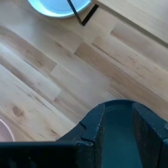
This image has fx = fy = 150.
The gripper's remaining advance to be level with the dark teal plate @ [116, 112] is 198 millimetres.
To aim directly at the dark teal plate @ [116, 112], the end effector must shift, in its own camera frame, down.
